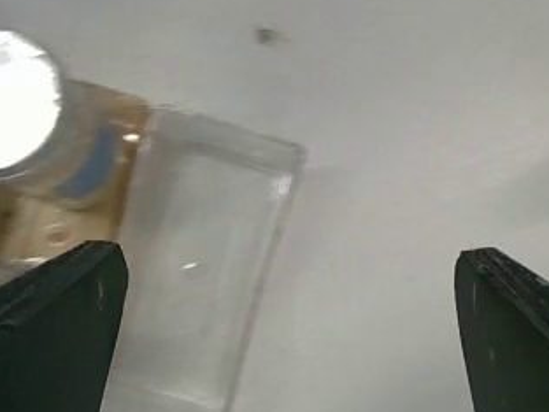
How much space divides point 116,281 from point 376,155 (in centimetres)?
29.0

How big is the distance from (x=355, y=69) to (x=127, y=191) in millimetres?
160

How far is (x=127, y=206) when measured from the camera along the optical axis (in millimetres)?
397

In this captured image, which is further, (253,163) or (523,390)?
(253,163)

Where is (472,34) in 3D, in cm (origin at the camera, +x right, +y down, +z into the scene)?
(12.6, -10.9, 42.6)

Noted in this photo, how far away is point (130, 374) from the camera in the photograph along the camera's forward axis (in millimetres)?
401

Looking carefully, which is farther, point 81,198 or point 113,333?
point 81,198

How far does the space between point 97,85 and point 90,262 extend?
30.1 centimetres

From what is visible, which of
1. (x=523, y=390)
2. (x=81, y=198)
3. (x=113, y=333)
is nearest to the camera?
(x=523, y=390)

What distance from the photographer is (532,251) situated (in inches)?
16.39

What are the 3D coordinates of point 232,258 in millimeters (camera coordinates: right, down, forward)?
(-24, 31, 409)

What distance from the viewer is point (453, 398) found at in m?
0.41

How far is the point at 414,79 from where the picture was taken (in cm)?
42.2

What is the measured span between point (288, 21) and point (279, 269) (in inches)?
5.97

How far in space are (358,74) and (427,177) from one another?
0.251ft

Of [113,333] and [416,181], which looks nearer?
[113,333]

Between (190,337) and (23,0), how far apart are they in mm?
224

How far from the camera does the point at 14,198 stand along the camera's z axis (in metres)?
0.40

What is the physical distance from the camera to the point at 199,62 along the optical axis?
41.7 centimetres

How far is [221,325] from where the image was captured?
406 mm

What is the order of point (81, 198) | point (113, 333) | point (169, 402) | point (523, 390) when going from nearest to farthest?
point (523, 390) < point (113, 333) < point (81, 198) < point (169, 402)

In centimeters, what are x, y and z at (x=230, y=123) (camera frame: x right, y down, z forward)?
(-2.6, -5.0, 41.5)

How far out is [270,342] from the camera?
1.332 feet
